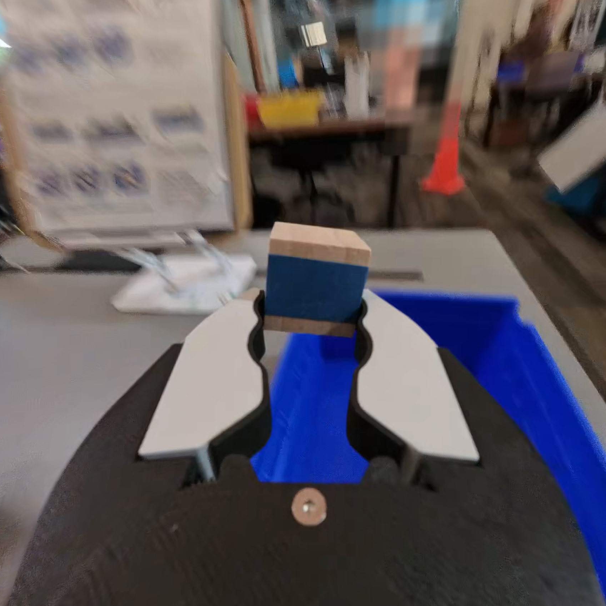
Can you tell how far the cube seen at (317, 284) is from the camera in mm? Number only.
114
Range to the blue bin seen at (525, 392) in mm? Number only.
238
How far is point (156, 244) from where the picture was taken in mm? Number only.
383
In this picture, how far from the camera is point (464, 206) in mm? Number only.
2305
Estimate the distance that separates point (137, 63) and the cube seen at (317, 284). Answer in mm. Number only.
408
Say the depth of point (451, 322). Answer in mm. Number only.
304
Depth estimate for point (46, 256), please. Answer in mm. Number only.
708
